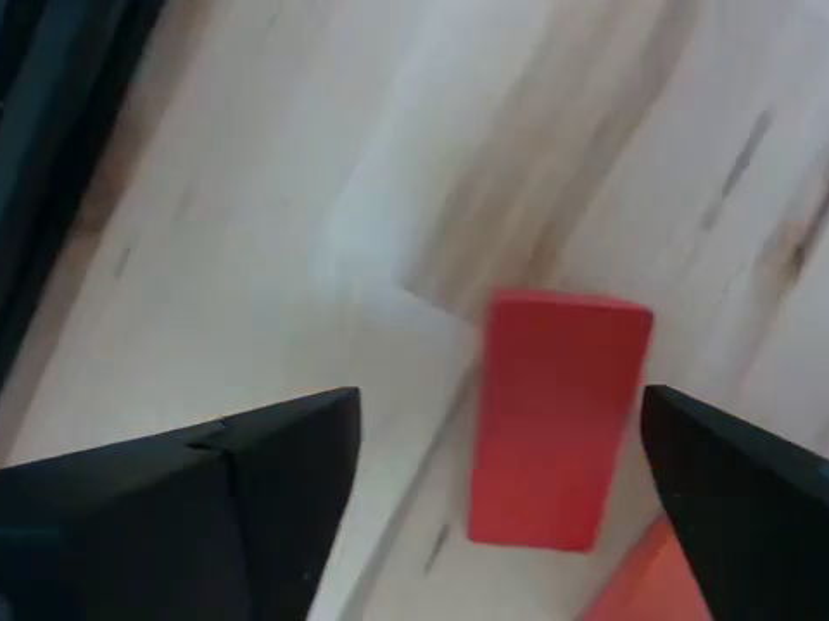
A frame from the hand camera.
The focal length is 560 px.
wrist camera: gripper needs up or down to point at the red block located at (567, 342)?

Up

Left or right: which way must the jaws travel to line up with the red block located at (567, 342)?

Right

